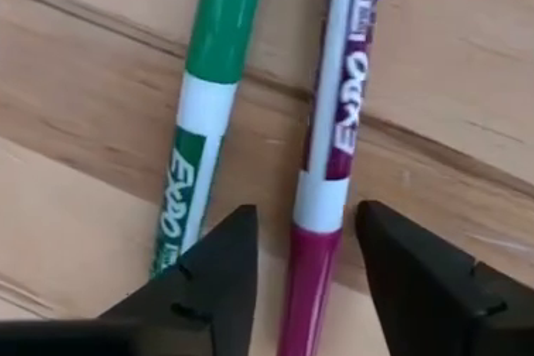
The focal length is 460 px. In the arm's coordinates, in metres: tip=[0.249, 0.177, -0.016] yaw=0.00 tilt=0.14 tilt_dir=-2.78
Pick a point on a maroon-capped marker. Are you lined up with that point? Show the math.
Maroon-capped marker: at (328, 130)
Going straight down, the gripper lands at: (316, 221)
Error right in the image ≈ 0.001 m
Error up in the image ≈ 0.026 m
Image right, in the arm's axes = (cos(yaw), sin(yaw)) = (cos(0.00), sin(0.00)) = (1.000, 0.000)
Image up, in the arm's axes = (-sin(yaw), cos(yaw)) = (0.000, 1.000)
Move = error right × image right + error up × image up = 0.001 × (1.000, 0.000) + 0.026 × (0.000, 1.000) = (0.001, 0.026) m
Target = tip + move = (0.249, 0.177) + (0.001, 0.026) = (0.250, 0.203) m
Length of the move = √(0.001² + 0.026²) = 0.026 m
Lined up (within 0.02 m)? 0.026 ≥ 0.02, so no
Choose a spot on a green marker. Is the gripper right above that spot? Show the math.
Green marker: at (211, 72)
Going straight down, the gripper lands at: (316, 221)
Error right in the image ≈ -0.023 m
Error up in the image ≈ 0.037 m
Image right, in the arm's axes = (cos(yaw), sin(yaw)) = (cos(0.00), sin(0.00)) = (1.000, 0.000)
Image up, in the arm's axes = (-sin(yaw), cos(yaw)) = (0.000, 1.000)
Move = error right × image right + error up × image up = -0.023 × (1.000, 0.000) + 0.037 × (0.000, 1.000) = (-0.023, 0.037) m
Target = tip + move = (0.249, 0.177) + (-0.023, 0.037) = (0.226, 0.214) m
Length of the move = √((-0.023)² + 0.037²) = 0.044 m
Lined up (within 0.02 m)? 0.044 ≥ 0.02, so no
